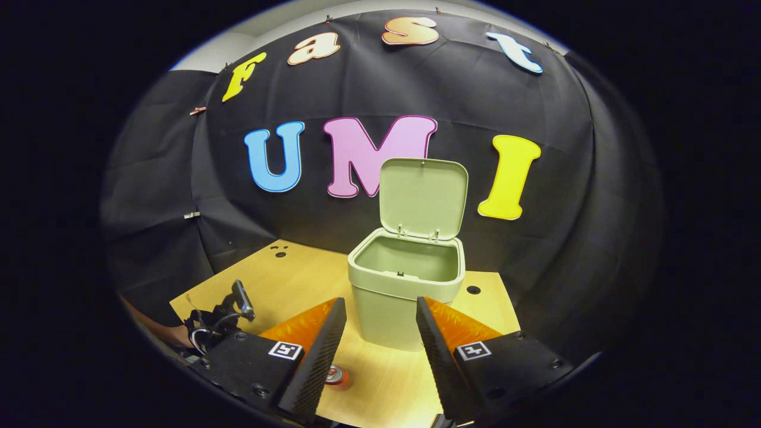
Input: For my lab report, what is the width of the lid at (424, 183)? (Unit: millimeters)
Output: 196mm
Input: Between the desktop garbage bin at (408, 259) and the lid at (424, 183), what's closest to the camera?
Output: the lid
Input: How far is the desktop garbage bin at (408, 259) to the lid at (424, 183)? (Unit: millimeters)
Output: 228mm
